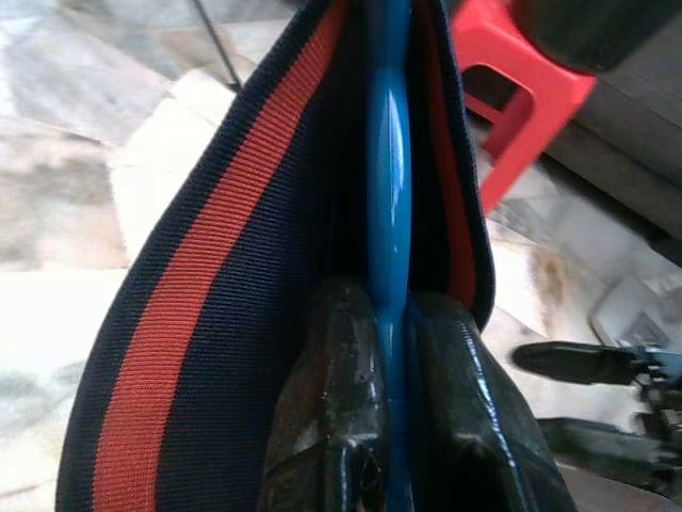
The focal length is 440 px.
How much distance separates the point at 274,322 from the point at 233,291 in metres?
0.014

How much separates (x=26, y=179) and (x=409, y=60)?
96.8 centimetres

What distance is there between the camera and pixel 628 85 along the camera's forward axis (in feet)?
3.072

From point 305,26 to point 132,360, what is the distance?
0.238 ft

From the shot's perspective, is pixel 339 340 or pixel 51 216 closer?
pixel 339 340

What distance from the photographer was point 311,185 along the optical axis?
95 mm

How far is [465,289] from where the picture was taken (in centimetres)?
10.1

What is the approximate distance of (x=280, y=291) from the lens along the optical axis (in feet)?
0.329

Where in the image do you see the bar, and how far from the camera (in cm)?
(390,159), 8.5 cm

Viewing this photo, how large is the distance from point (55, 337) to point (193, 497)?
764 millimetres

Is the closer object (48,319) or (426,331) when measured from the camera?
(426,331)

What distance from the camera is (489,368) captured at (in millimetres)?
65

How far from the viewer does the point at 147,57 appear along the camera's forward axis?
1026 mm

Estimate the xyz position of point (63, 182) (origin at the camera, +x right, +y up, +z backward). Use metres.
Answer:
(-0.548, 0.143, -0.840)

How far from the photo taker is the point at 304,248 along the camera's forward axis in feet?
0.331

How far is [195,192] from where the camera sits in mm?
80

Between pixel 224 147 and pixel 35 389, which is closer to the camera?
pixel 224 147

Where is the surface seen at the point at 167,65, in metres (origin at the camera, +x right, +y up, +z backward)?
(-0.422, 0.458, -1.034)
